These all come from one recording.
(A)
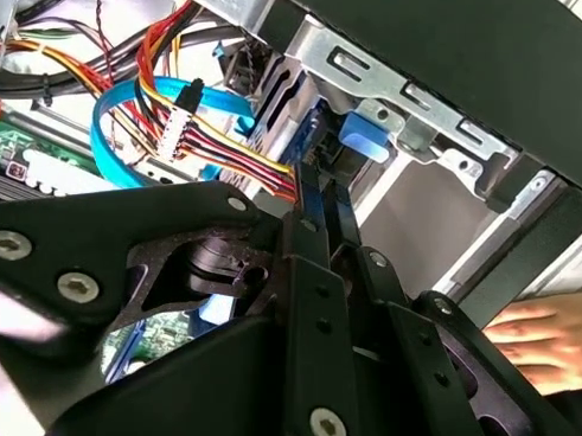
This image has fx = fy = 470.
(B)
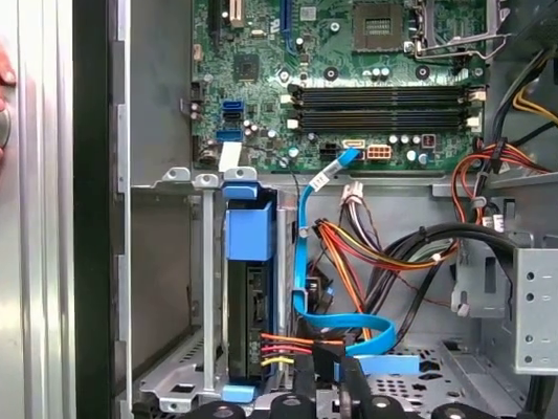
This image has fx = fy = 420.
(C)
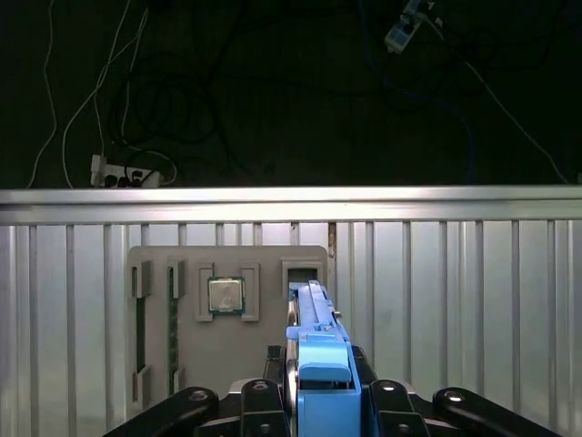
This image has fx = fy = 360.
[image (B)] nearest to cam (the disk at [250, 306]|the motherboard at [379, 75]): The disk.
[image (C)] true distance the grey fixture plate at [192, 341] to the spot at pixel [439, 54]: 127.0 cm.
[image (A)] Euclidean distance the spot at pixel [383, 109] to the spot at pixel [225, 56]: 15.6 cm.
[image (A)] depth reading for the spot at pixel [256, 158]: 15.5 cm.
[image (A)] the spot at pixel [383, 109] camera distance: 15.1 cm.
